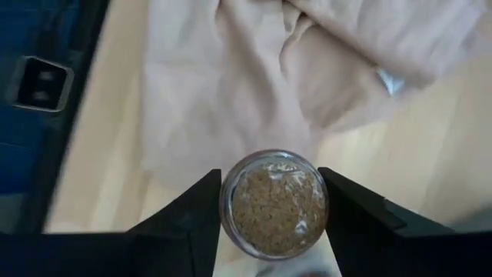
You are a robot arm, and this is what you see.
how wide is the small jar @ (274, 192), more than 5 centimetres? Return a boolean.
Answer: False
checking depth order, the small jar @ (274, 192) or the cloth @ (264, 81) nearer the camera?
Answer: The small jar
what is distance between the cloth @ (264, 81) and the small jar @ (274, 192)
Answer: Approx. 13.1 centimetres
